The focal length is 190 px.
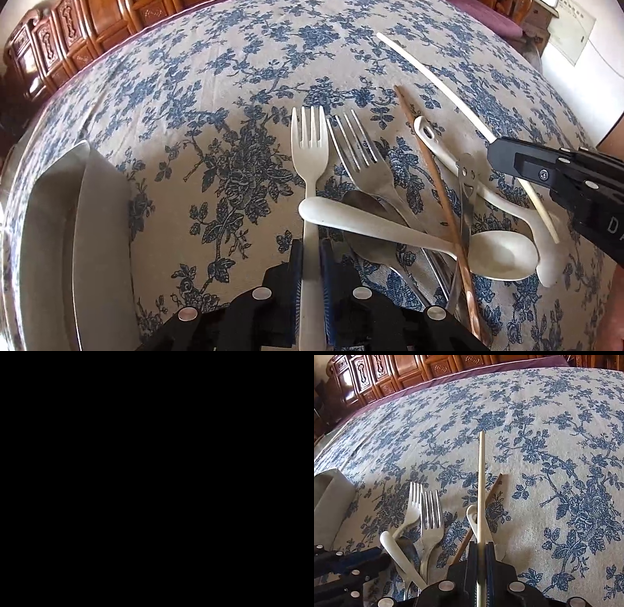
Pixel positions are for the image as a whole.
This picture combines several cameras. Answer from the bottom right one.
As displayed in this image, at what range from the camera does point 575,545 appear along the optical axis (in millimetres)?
136

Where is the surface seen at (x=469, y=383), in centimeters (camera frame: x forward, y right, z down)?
(48.6, -0.2, -27.0)

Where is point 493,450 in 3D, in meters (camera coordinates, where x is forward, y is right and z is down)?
(0.249, 0.032, -0.040)

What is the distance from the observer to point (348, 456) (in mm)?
432

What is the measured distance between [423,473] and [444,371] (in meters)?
1.121

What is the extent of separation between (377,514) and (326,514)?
91mm

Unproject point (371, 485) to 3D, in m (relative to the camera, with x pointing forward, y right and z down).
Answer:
(0.293, -0.162, 0.005)

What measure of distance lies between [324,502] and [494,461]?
25.2 centimetres

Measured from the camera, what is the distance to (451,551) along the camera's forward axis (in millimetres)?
170

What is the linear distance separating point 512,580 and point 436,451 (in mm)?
240

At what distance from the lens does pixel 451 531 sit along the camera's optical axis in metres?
0.184

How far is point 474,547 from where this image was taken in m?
0.113

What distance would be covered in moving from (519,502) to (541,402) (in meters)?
0.215

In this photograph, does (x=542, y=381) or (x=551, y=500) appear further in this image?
(x=542, y=381)

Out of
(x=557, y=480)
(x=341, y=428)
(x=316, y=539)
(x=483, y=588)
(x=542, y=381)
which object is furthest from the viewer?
(x=341, y=428)

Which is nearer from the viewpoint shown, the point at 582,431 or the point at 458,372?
the point at 582,431

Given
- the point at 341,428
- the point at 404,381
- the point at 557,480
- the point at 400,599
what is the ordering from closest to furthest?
the point at 400,599 → the point at 557,480 → the point at 341,428 → the point at 404,381

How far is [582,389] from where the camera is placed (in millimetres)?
310

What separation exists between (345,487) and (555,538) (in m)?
0.306

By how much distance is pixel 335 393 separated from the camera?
1460 mm

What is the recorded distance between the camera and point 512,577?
84 millimetres

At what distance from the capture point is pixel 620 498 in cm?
14.7

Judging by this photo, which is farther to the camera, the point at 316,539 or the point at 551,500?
the point at 316,539
